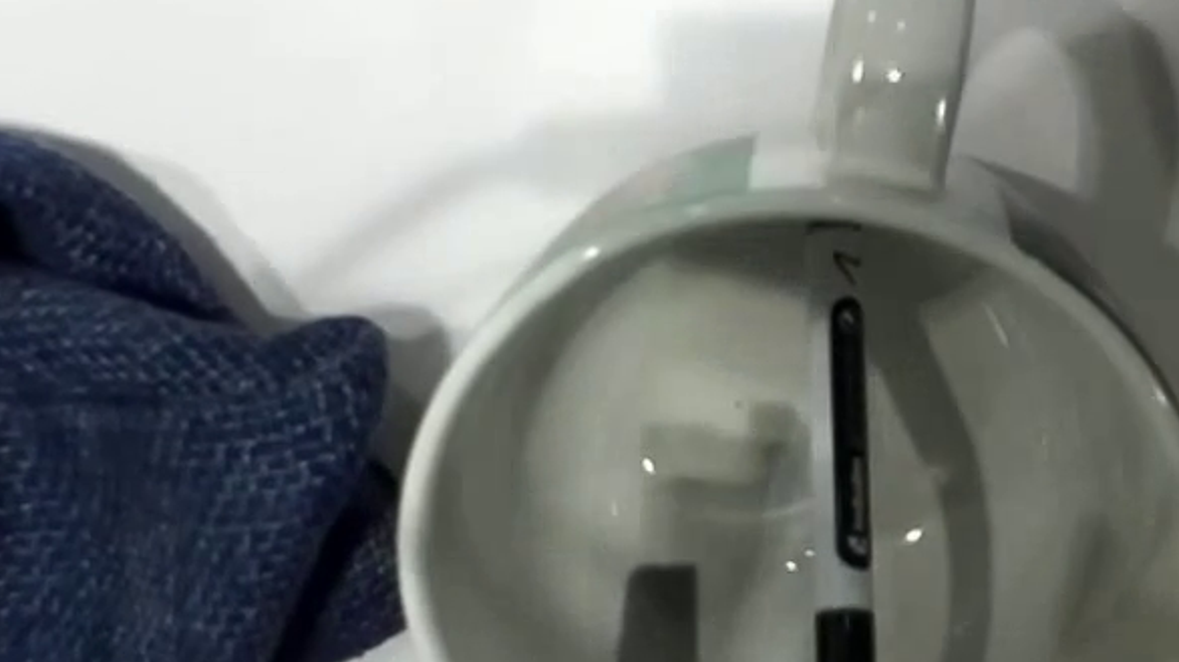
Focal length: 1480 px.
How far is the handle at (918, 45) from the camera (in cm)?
20.7
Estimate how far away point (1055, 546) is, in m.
0.27
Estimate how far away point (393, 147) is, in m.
0.28
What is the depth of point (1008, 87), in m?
0.27
